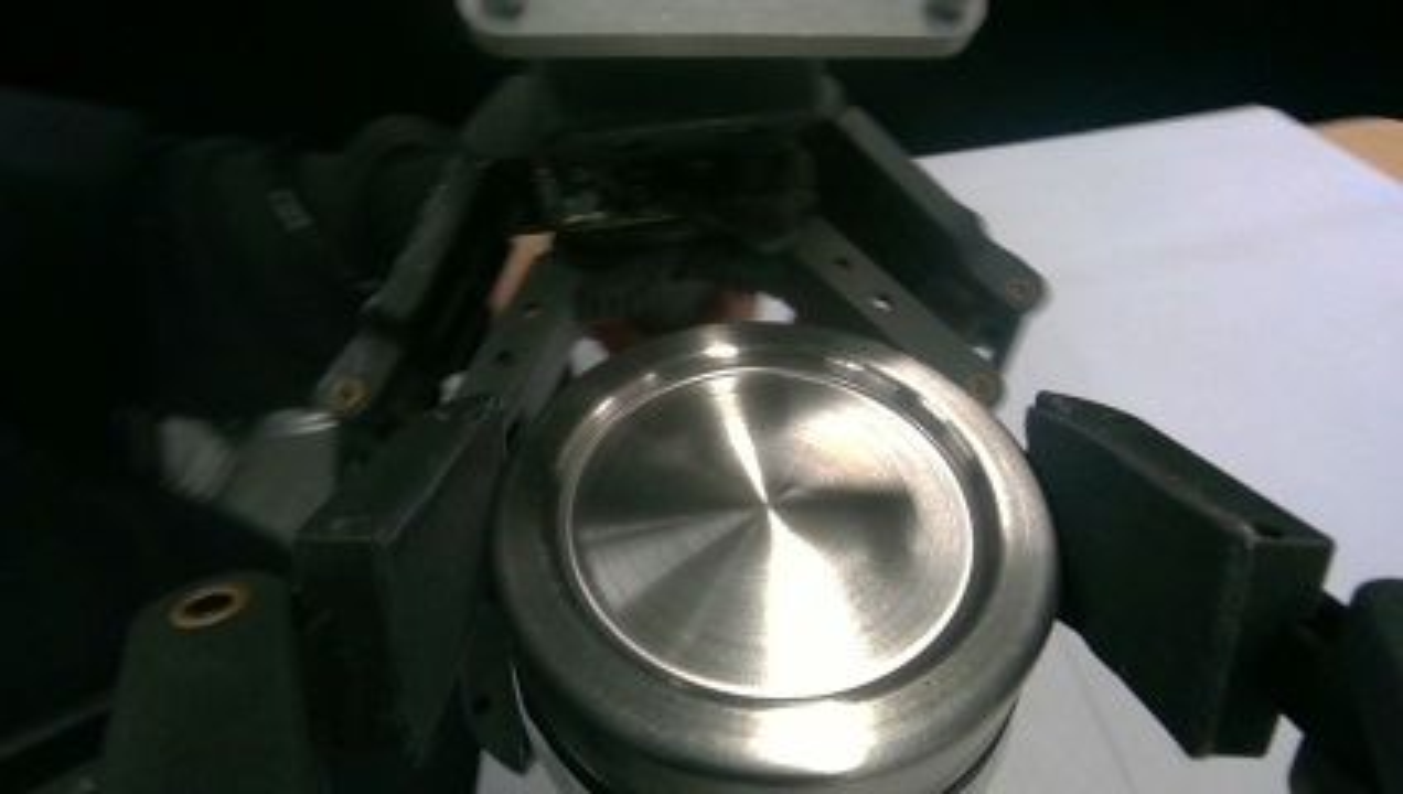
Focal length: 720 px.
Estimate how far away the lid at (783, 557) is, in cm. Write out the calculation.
True span ≈ 6.3 cm
Opposite edges: (494, 557), (1053, 557)
Span in the image = 1053 - 494 = 559 px
Distance = focal length * true span / span in the image = 720 * 6.3 / 559 = 8.1 cm
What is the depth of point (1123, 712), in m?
0.228
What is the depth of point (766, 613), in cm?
7.8
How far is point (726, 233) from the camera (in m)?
0.130
